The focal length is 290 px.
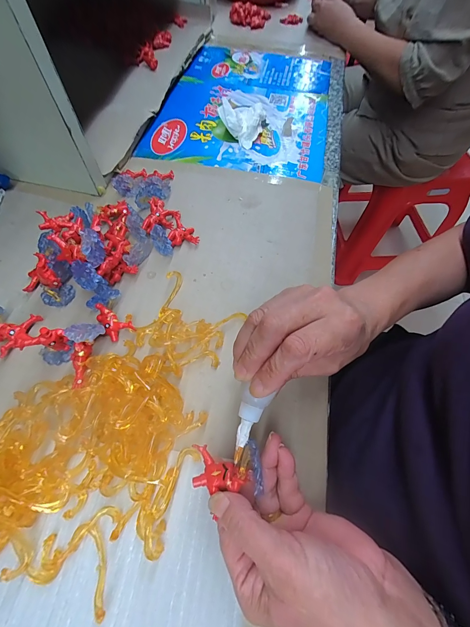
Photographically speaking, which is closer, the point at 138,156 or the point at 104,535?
the point at 104,535

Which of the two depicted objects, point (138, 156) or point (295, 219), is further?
point (138, 156)

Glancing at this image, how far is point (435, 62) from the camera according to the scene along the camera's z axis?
1.710 feet

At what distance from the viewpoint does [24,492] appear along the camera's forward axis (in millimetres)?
227

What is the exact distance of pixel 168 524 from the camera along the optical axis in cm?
23.9

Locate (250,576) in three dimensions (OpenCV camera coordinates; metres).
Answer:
(0.010, 0.166, 0.193)

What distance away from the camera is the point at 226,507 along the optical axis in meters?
0.203

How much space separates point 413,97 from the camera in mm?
573

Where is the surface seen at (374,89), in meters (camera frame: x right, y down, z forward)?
(0.359, -0.576, 0.711)

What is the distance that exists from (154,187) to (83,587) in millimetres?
395

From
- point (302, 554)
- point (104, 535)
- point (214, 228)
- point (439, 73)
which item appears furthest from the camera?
point (439, 73)

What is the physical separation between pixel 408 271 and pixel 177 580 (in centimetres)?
34.2

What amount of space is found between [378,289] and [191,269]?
8.07 inches

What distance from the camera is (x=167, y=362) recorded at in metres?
0.292

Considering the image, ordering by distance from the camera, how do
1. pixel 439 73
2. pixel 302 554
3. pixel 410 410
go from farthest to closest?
pixel 439 73 > pixel 410 410 > pixel 302 554

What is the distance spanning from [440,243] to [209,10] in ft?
2.345

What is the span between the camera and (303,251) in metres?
0.376

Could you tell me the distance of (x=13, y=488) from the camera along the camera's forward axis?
0.226 metres

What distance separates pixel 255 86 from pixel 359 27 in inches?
11.21

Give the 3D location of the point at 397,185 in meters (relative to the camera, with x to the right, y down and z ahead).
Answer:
(0.479, -0.380, 0.834)

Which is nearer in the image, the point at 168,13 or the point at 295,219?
the point at 295,219

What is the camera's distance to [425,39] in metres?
0.513

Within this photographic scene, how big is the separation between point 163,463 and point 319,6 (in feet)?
3.121
